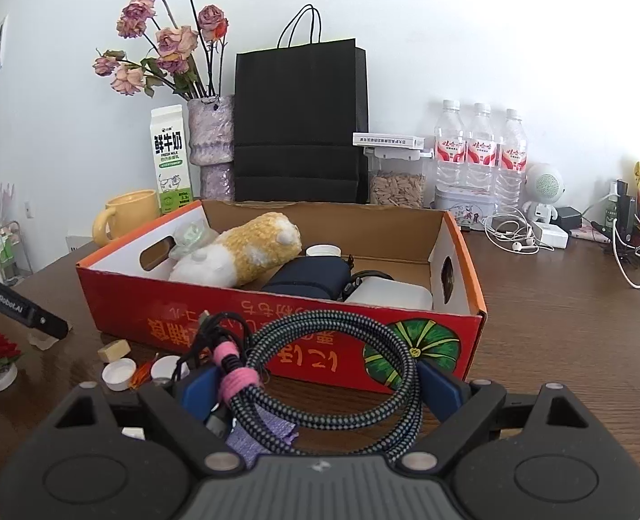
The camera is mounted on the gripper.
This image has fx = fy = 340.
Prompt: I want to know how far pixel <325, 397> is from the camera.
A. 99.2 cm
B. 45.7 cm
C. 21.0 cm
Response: C. 21.0 cm

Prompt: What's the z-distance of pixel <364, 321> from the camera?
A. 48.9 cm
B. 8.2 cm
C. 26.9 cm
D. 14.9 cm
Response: D. 14.9 cm

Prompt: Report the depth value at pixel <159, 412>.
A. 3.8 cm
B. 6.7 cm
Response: B. 6.7 cm

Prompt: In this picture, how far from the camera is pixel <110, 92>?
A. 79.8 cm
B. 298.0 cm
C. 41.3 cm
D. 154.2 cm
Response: A. 79.8 cm

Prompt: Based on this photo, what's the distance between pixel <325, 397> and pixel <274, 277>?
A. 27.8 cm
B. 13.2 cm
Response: B. 13.2 cm

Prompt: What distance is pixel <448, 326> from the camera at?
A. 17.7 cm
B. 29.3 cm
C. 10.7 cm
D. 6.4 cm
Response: A. 17.7 cm

